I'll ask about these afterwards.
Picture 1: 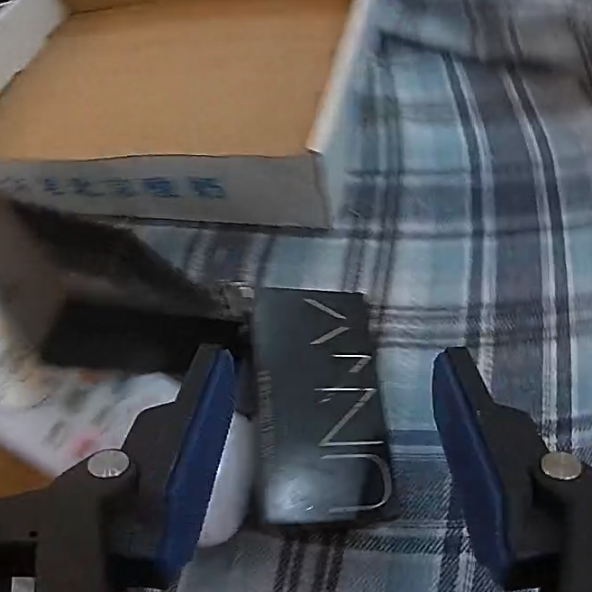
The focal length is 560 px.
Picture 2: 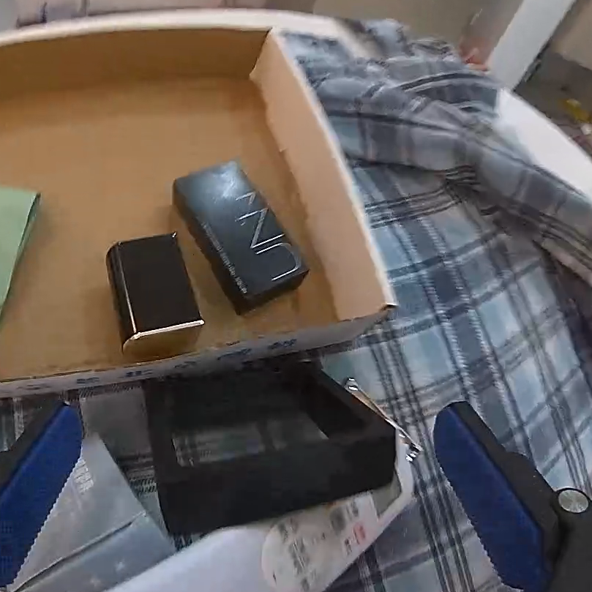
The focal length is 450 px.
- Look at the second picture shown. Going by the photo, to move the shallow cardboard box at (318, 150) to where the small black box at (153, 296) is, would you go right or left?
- left
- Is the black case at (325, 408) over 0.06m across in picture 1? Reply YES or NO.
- NO
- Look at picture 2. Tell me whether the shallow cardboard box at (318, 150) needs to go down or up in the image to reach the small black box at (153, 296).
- down
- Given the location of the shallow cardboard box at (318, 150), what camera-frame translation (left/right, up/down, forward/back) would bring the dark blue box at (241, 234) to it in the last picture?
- right by 0.036m, then up by 0.043m, then forward by 0.015m
